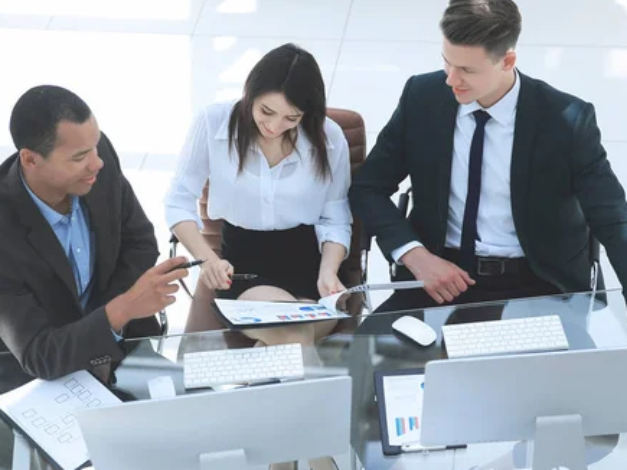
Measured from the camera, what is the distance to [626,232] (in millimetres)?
2951

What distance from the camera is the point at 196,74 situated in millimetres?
5186

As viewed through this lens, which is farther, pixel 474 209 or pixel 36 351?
pixel 474 209

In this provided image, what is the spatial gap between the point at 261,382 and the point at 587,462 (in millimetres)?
752

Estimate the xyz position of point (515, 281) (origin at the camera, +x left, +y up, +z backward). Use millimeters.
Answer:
(-580, -135, -3188)

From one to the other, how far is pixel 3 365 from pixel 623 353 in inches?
56.6

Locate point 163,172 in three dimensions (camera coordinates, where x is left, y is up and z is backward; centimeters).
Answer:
(63, 26, -461)

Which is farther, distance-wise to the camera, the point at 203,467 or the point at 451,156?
the point at 451,156

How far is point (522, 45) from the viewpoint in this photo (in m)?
5.33

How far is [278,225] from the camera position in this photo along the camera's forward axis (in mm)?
3239

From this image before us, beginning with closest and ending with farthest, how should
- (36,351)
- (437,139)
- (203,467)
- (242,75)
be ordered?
(203,467) → (36,351) → (437,139) → (242,75)

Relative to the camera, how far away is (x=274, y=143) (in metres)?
3.15

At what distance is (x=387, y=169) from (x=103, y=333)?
105cm

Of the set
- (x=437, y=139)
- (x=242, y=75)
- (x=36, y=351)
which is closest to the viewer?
(x=36, y=351)

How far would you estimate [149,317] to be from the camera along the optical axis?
3.10m

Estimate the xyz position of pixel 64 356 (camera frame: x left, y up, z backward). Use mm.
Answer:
(580, -283, -2547)

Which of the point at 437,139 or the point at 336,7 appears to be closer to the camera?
the point at 437,139

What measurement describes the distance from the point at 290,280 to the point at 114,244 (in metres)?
0.56

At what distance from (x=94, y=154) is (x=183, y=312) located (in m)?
1.40

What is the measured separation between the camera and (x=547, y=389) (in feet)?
7.26

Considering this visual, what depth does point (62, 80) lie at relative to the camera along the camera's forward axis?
16.9 feet

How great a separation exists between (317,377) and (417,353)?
26cm

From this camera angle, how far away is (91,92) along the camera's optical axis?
5.07m
